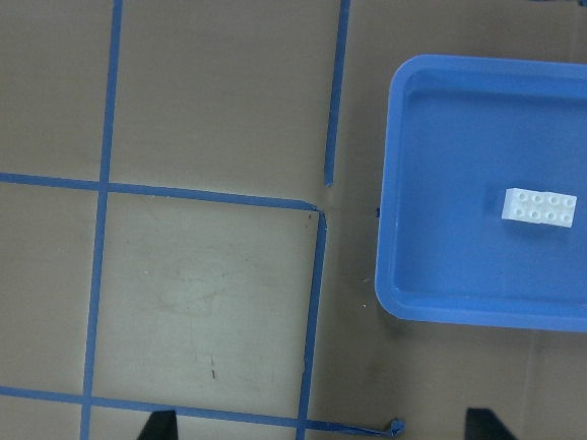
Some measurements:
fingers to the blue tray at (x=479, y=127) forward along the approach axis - 34.8 centimeters.
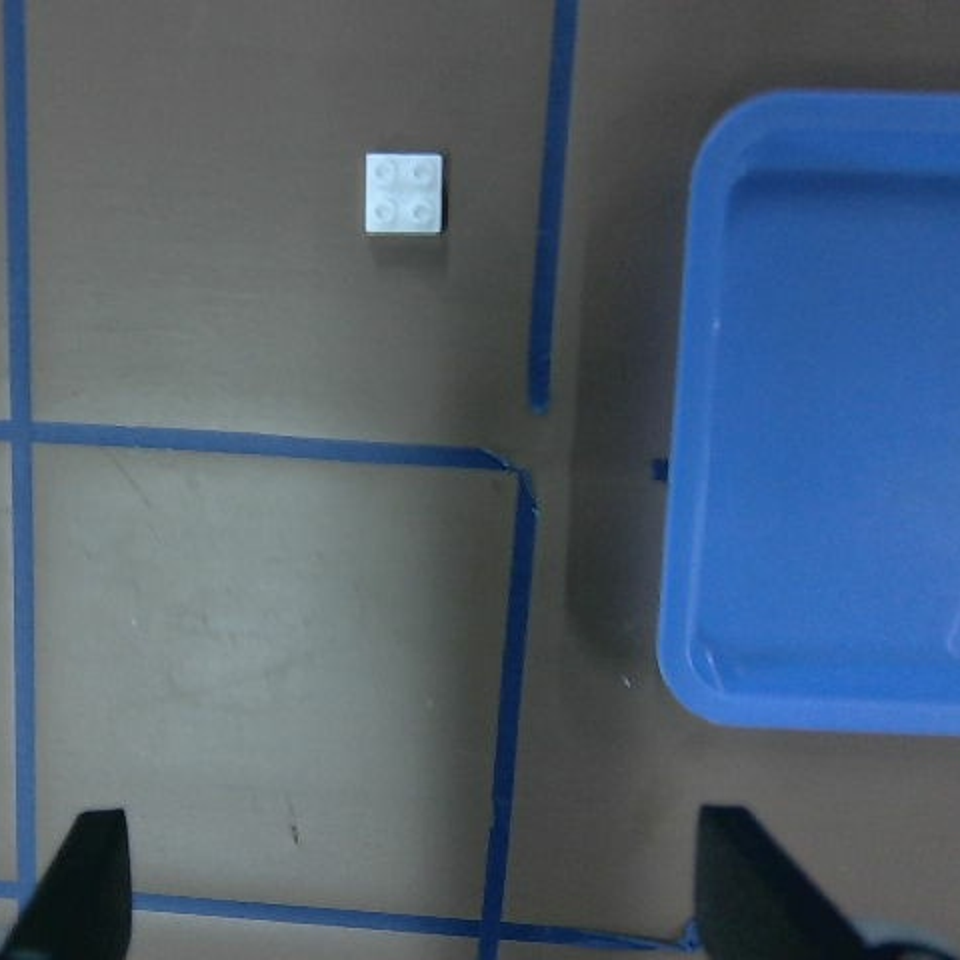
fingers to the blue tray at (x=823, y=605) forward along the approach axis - 21.6 centimeters.
